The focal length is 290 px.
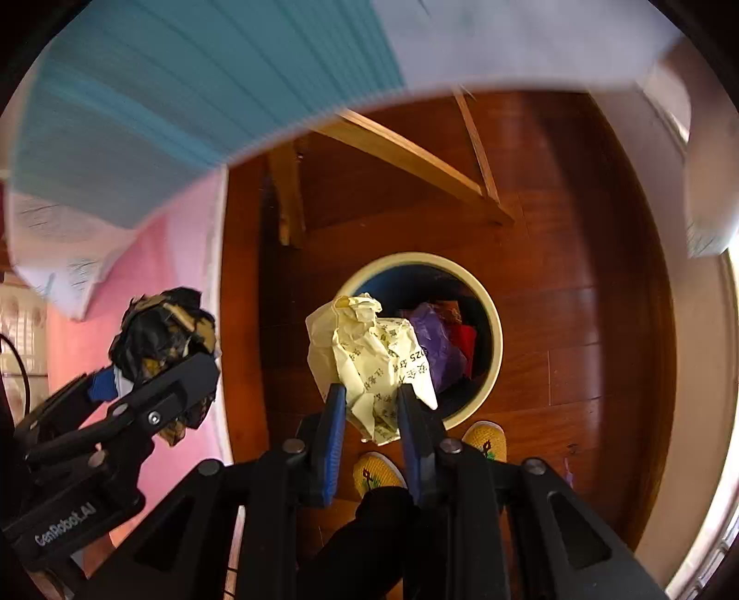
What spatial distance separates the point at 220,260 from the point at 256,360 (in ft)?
0.714

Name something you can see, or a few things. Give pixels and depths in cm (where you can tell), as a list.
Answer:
- wooden floor (577, 295): 49.5 cm
- striped tablecloth (161, 115)

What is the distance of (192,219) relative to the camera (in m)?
0.377

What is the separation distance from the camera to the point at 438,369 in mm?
448

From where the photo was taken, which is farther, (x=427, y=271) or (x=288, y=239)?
(x=288, y=239)

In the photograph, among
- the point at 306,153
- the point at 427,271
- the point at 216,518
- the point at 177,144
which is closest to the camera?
the point at 216,518

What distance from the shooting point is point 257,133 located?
0.111 meters

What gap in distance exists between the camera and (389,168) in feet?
2.131

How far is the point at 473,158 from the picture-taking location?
453 mm

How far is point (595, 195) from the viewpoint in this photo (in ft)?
1.555

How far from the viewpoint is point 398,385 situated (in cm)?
11.8

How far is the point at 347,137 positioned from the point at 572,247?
1.750 ft

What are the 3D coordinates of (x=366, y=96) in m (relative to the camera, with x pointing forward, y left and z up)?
(0.096, 0.002, 0.097)

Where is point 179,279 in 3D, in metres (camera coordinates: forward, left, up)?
(0.357, 0.291, 0.058)

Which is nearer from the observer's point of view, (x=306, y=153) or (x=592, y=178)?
(x=592, y=178)

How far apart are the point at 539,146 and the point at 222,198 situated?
29.38 inches

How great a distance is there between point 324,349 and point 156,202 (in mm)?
165

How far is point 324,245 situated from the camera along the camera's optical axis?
2.276ft
